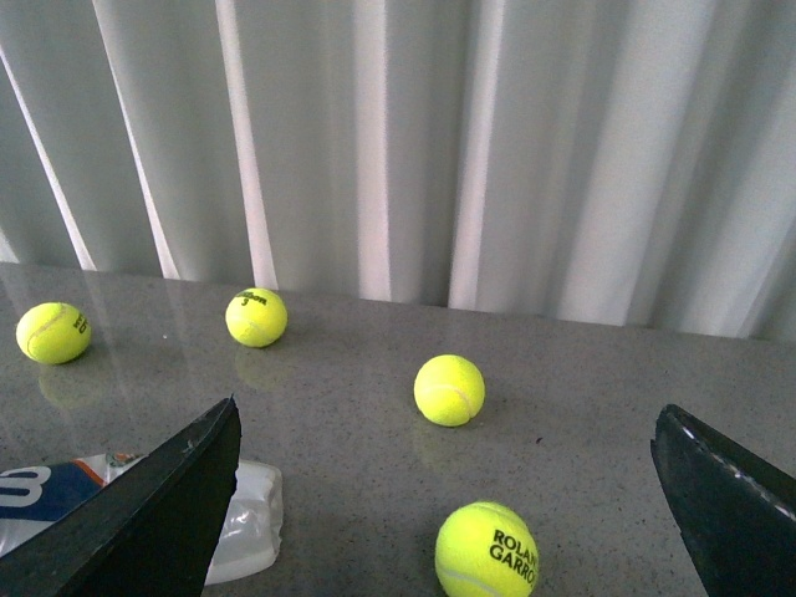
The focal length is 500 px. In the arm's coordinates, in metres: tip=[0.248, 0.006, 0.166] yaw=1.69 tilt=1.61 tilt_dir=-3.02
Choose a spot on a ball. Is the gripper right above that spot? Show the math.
Ball: pixel (488, 554)
Where the gripper would land: below the picture
Offset right in the picture ≈ 0.043 m
Offset up in the picture ≈ 0.117 m
Picture right, in the arm's axes = (cos(yaw), sin(yaw)) = (cos(1.69), sin(1.69)) = (-0.119, 0.993)
Picture up, in the arm's axes = (-sin(yaw), cos(yaw)) = (-0.993, -0.119)
Move = offset right × picture right + offset up × picture up = 0.043 × (-0.119, 0.993) + 0.117 × (-0.993, -0.119) = (-0.121, 0.029) m
New position = tip + move = (0.248, 0.006) + (-0.121, 0.029) = (0.127, 0.035) m
Length of the move = √((-0.121)² + 0.029²) = 0.124 m
Lined up (within 0.02 m)? 0.124 ≥ 0.02, so no
